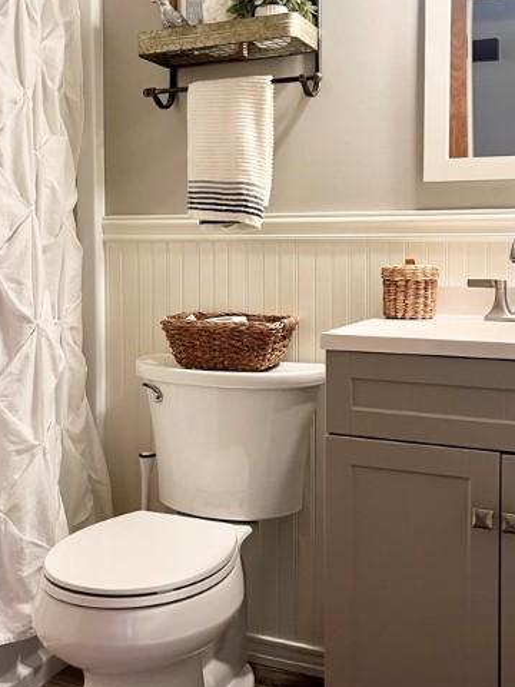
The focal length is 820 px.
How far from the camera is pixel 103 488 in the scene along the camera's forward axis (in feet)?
7.21

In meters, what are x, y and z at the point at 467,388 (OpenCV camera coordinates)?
(0.36, 0.07, 1.41)

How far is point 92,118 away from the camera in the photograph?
7.01ft

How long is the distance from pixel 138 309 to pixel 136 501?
1.72ft

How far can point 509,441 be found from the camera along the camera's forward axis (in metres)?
1.39

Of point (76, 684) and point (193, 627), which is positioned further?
point (76, 684)

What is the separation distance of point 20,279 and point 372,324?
30.9 inches

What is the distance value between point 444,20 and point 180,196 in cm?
78

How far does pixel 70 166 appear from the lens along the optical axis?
2041 mm

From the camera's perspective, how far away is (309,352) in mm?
1984

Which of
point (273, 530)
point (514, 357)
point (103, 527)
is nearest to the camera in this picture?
point (514, 357)

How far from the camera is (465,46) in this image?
68.9 inches

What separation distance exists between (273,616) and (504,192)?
3.82ft

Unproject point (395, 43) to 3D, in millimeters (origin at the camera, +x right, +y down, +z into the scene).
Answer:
(315, -683, 1816)

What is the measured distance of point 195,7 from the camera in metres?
1.98

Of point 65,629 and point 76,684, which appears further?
point 76,684

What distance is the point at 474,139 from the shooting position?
5.79 ft

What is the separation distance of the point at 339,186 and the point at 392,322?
15.3 inches

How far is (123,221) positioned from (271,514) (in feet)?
2.82

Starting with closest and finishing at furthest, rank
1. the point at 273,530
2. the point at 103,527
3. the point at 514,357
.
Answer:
the point at 514,357, the point at 103,527, the point at 273,530

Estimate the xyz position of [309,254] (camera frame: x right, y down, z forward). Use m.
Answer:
(0.13, -0.22, 1.95)

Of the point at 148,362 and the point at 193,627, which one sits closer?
the point at 193,627

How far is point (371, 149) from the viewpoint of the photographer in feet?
6.14
